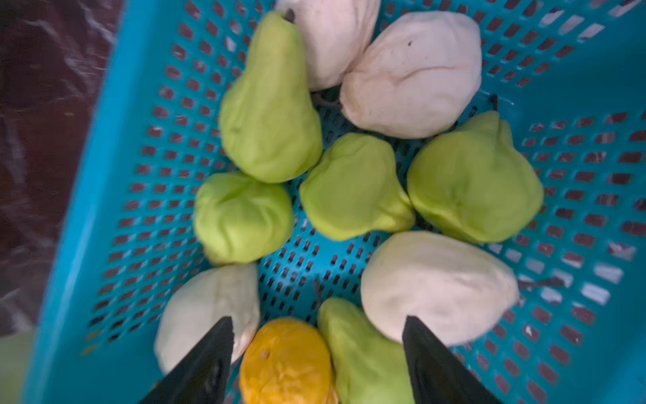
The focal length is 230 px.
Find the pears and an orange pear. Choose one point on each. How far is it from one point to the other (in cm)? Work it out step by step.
Pears: at (352, 185), depth ≈ 14.3 cm
Orange pear: at (286, 360), depth ≈ 16.4 cm
Gap across the image ≈ 12.5 cm
Depth gap = 16.4 − 14.3 = 2.1 cm
Distance = √(gap across the image² + depth gap²) = √(12.5² + 2.1²) = 12.7 cm
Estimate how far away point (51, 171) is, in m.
0.244
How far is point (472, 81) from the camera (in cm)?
12.3
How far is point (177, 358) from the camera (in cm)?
15.5
